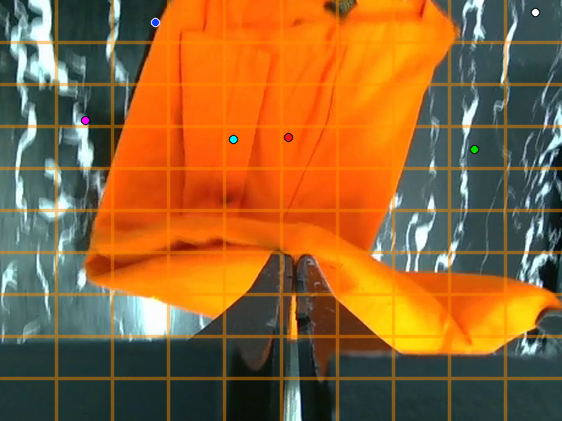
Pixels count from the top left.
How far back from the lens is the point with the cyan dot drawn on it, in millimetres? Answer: Roughly 302 mm from the viewpoint.
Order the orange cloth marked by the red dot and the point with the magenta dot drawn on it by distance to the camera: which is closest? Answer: I'd say the point with the magenta dot drawn on it.
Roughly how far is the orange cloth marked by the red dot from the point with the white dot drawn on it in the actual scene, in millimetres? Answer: approx 259 mm
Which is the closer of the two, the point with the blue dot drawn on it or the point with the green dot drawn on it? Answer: The nearer one is the point with the blue dot drawn on it.
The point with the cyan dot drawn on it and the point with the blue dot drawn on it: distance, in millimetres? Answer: 82 mm or so.
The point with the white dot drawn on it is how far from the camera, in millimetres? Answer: Its depth is about 398 mm.
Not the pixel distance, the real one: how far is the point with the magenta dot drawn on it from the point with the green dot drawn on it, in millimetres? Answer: That's roughly 312 mm.
